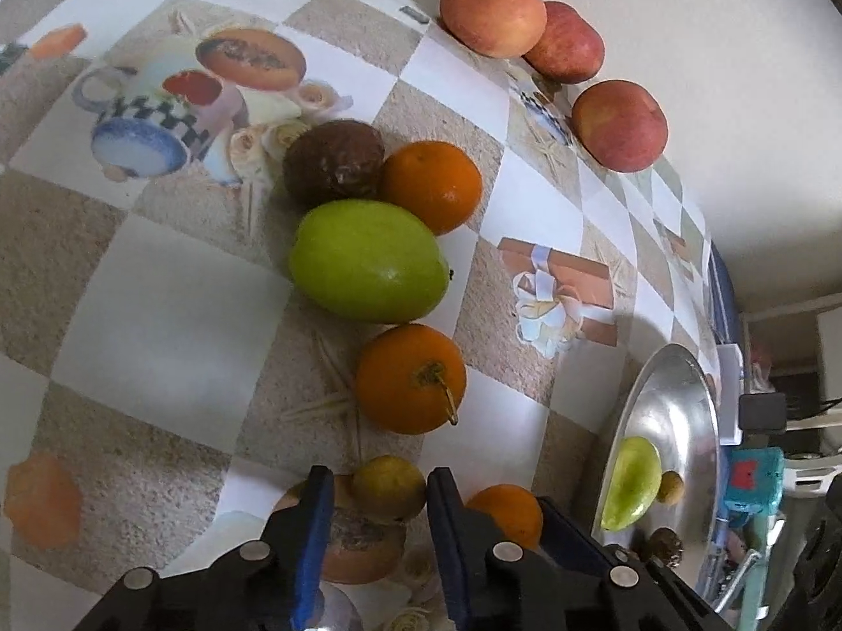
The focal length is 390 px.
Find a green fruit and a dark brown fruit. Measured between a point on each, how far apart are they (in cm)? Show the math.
Green fruit: pixel (367, 260), depth ≈ 10.7 cm
Dark brown fruit: pixel (335, 162), depth ≈ 11.1 cm
Difference in the image plane ≈ 3.6 cm
Depth difference = 11.1 - 10.7 = 0.4 cm
Distance = √(difference in the image plane² + depth difference²) = √(3.6² + 0.4²) = 3.6 cm
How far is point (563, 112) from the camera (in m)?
0.231
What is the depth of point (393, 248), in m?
0.108
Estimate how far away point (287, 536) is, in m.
0.081
